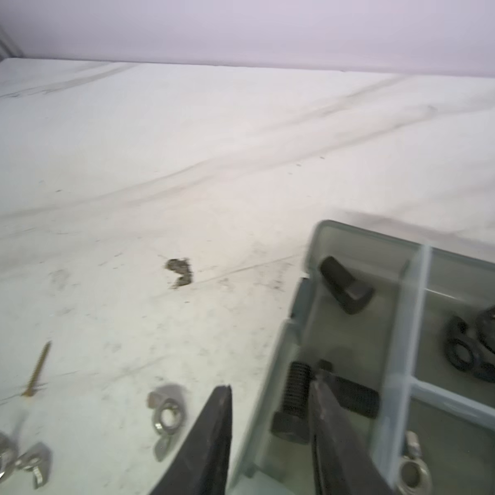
Sideways direction to move the gripper away from the short black hex-head bolt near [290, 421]?
=> left
Would the gripper's fingertips pass the short black hex-head bolt on a forward move of 0.79 inches? (yes/no)
=> no
